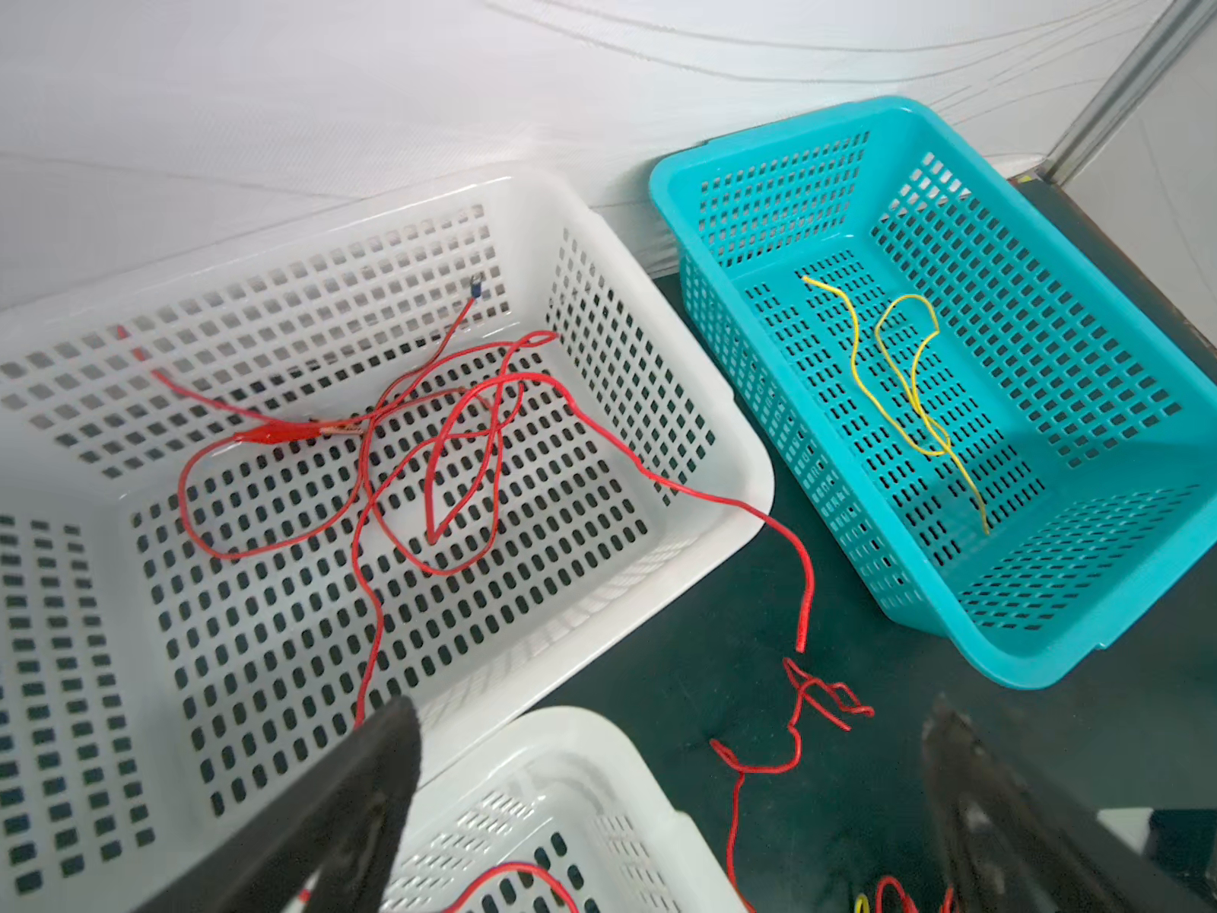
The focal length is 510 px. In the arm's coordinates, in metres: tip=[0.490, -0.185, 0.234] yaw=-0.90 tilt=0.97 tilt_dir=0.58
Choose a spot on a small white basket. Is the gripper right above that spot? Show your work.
Small white basket: at (153, 673)
Spot straight below the gripper: (623, 737)
Offset right in the image ≈ -0.237 m
Offset up in the image ≈ 0.029 m
Image right, in the arm's axes = (cos(yaw), sin(yaw)) = (cos(-0.90), sin(-0.90)) = (0.622, -0.783)
Image up, in the arm's axes = (-sin(yaw), cos(yaw)) = (0.783, 0.622)
Move = offset right × image right + offset up × image up = -0.237 × (0.622, -0.783) + 0.029 × (0.783, 0.622) = (-0.125, 0.204) m
Goal = tip + move = (0.490, -0.185) + (-0.125, 0.204) = (0.365, 0.019) m
Length of the move = √((-0.125)² + 0.204²) = 0.239 m
Lined up (within 0.02 m)? 0.239 ≥ 0.02, so no
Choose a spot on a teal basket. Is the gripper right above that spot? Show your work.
Teal basket: at (1111, 454)
Spot straight below the gripper: (623, 737)
Offset right in the image ≈ 0.351 m
Offset up in the image ≈ 0.166 m
Image right, in the arm's axes = (cos(yaw), sin(yaw)) = (cos(-0.90), sin(-0.90)) = (0.622, -0.783)
Image up, in the arm's axes = (-sin(yaw), cos(yaw)) = (0.783, 0.622)
Move = offset right × image right + offset up × image up = 0.351 × (0.622, -0.783) + 0.166 × (0.783, 0.622) = (0.348, -0.172) m
Goal = tip + move = (0.490, -0.185) + (0.348, -0.172) = (0.838, -0.357) m
Length of the move = √(0.348² + (-0.172)²) = 0.388 m
Lined up (within 0.02 m)? 0.388 ≥ 0.02, so no
